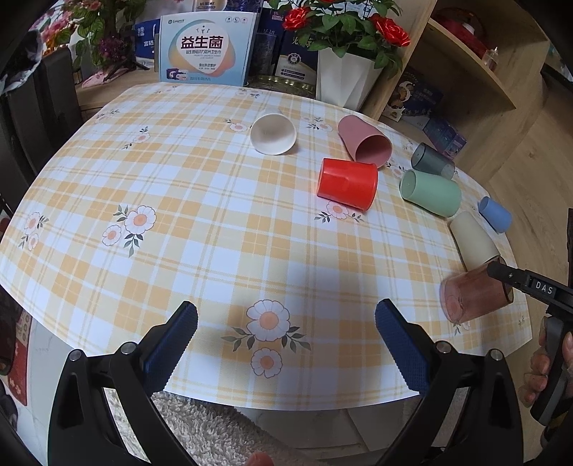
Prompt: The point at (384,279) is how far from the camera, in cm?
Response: 24.0 cm

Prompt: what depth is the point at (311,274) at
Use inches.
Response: 8.8 in

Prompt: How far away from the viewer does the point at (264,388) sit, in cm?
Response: 15.3 cm

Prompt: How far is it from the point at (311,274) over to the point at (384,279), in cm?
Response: 9.3 cm

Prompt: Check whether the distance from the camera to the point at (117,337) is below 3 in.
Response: no

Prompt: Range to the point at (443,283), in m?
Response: 0.262 m

